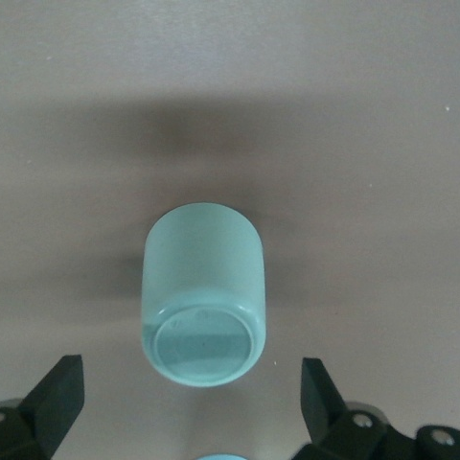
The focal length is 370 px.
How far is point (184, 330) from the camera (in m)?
0.16
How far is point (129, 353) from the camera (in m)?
0.27
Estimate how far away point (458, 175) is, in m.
0.22
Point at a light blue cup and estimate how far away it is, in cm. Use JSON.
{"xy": [202, 278], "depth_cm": 16.6}
